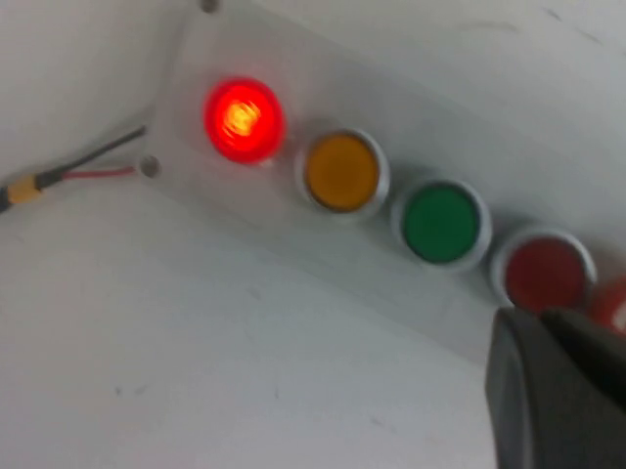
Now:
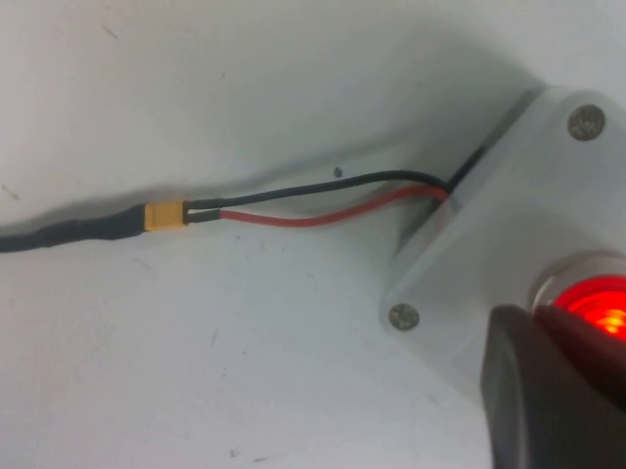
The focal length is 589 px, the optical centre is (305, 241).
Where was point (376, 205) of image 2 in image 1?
hidden
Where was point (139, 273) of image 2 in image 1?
[13, 242]
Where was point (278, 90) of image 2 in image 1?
[86, 78]
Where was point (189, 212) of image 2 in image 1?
[40, 181]
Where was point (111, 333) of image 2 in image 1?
[1, 298]
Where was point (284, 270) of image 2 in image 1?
[118, 210]
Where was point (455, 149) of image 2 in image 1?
hidden
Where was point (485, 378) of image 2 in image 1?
on the gripper
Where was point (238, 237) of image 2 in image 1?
[80, 194]
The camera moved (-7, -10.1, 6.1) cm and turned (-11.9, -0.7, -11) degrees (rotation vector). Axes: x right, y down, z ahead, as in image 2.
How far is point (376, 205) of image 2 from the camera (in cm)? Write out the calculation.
Same point in image 1: hidden, so can't triangulate
Depth by eye ≈ 20.3 cm
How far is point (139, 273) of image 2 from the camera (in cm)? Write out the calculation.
Same point in image 1: (13, 242)
Lens distortion: small
With the camera's turn undone = (13, 242) rotated by (11.9, 0.7, 11) degrees = (30, 62)
Parallax in y = 62 − 273 = -211 px
Pixels from centre = 62 − 241 = -179 px
Depth = (focal length × move down − pixels from centre × move ahead) / parallax = (589 × (-10.1) − (-179) × 6.1) / (-211) = (-5948.9 − (-1091.9)) / (-211) = -4857 / (-211) = 23.0 cm
